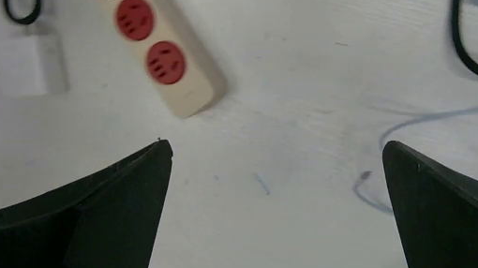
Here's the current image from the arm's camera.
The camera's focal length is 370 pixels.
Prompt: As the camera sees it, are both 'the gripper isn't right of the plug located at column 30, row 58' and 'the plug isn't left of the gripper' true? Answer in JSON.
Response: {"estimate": "no"}

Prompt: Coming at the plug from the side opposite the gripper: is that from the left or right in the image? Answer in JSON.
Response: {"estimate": "left"}

